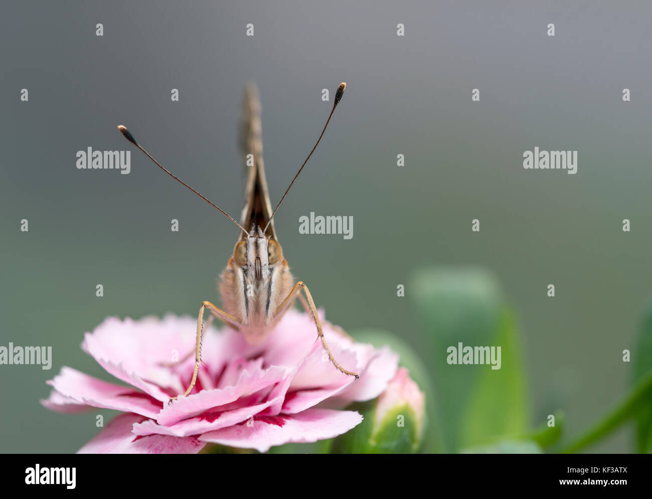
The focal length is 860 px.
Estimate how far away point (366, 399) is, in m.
0.065
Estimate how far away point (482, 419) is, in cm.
8.3
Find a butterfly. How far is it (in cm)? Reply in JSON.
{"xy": [256, 250], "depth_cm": 7.4}
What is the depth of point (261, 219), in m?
0.076
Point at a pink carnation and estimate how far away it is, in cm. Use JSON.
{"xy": [224, 385], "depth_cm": 7.0}
